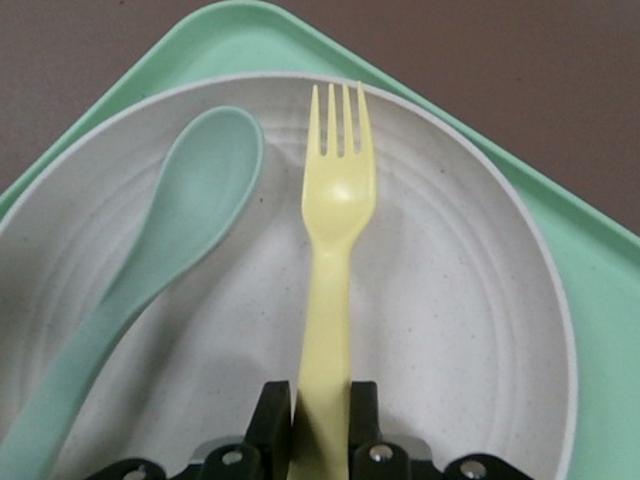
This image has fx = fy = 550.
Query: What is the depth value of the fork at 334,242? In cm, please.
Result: 17.0cm
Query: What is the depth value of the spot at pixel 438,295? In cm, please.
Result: 19.1cm
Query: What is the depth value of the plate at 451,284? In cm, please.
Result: 19.0cm
